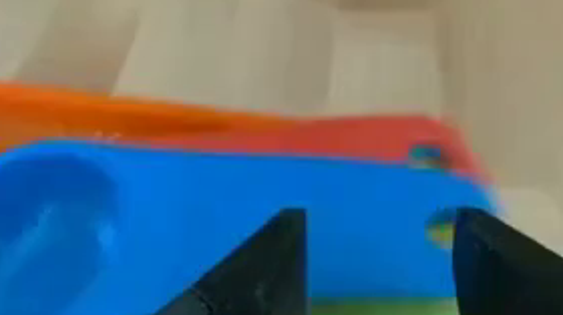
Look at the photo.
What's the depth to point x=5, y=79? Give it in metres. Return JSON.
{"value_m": 0.299}
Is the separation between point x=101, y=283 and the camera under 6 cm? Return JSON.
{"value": false}
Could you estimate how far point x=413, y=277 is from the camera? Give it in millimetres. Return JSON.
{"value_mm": 126}
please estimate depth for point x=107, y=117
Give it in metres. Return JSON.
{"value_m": 0.196}
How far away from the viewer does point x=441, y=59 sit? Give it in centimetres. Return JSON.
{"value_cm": 27.3}
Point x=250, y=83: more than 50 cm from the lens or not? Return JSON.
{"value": false}
